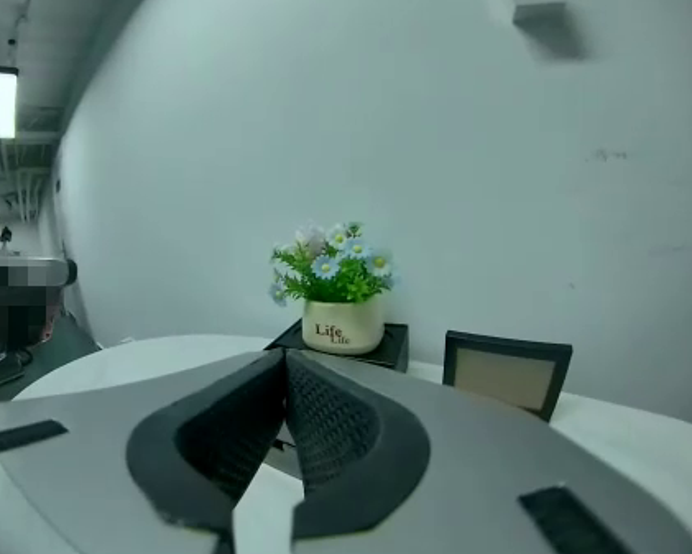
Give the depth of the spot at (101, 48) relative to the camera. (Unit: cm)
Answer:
61 cm
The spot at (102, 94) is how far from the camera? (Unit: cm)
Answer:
68 cm
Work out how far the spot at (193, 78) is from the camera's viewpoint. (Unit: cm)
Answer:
47 cm
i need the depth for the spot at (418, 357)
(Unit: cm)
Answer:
48 cm
